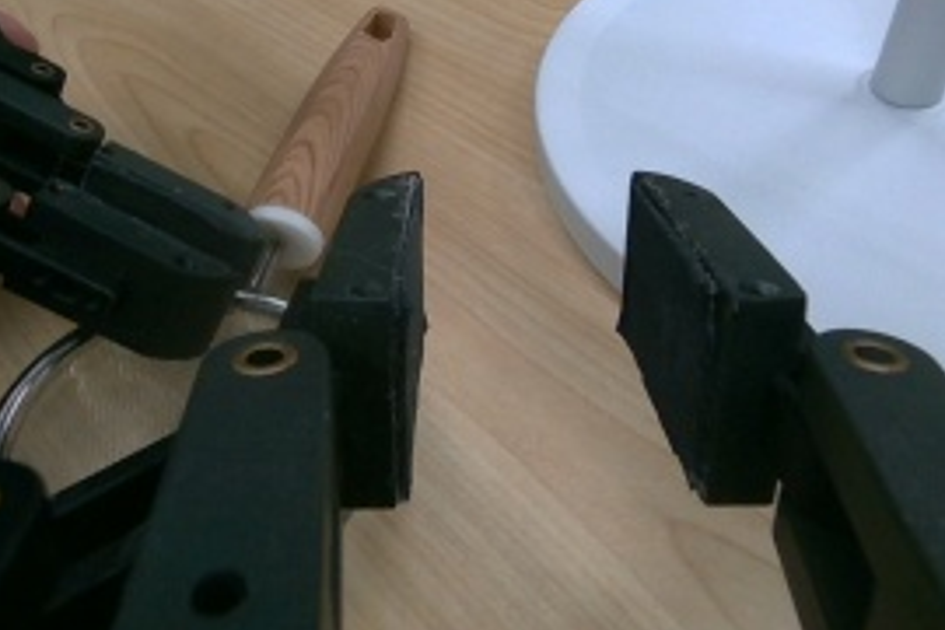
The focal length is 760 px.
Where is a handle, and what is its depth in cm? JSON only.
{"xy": [309, 176], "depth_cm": 19.1}
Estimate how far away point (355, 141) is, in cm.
20.9
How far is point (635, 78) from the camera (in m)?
0.223
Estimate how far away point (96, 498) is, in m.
0.063
